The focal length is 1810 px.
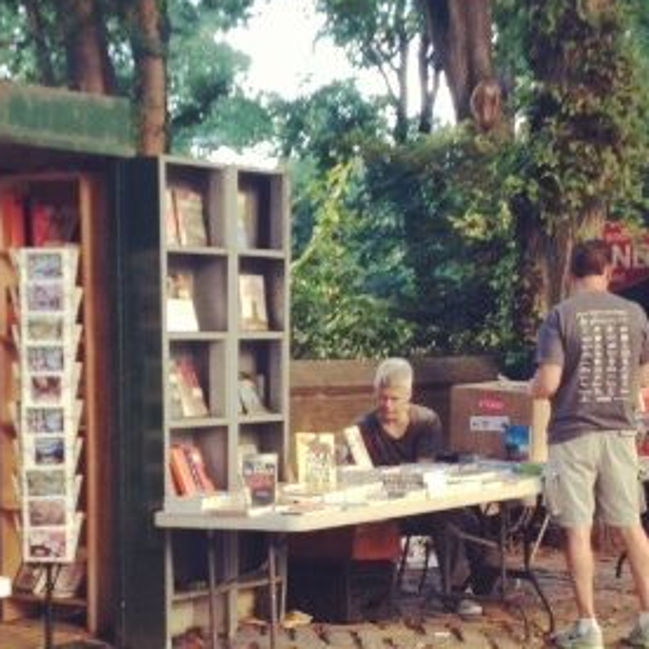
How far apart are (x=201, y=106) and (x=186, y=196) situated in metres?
15.2

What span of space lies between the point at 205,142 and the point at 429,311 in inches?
1529

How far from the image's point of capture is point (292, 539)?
31.7 ft

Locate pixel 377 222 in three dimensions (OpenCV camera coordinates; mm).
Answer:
(570, -1108, 19835)

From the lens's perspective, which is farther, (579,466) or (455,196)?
(455,196)

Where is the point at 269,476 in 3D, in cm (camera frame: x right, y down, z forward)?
(-26, 73, 865)

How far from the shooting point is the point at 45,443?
8.54 meters

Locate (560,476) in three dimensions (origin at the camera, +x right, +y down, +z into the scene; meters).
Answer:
(1.14, 0.74, 8.81)

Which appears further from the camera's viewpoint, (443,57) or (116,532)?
(443,57)

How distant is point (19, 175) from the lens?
30.3 ft

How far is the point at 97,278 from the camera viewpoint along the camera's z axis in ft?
28.9

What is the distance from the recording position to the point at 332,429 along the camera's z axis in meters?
12.3

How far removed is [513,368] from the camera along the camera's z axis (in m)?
14.1

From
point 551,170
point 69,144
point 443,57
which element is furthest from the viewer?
point 443,57

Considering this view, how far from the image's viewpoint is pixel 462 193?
15325 millimetres

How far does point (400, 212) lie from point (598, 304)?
9.38 meters

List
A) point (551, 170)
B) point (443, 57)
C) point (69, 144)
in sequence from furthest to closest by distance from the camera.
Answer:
point (443, 57) > point (551, 170) > point (69, 144)

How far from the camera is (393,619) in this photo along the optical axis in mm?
9780

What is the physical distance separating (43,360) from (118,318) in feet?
1.38

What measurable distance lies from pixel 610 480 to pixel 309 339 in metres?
7.06

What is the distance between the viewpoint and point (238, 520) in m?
8.35

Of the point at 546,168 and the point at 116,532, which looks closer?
the point at 116,532

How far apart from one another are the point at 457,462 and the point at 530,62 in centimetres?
467
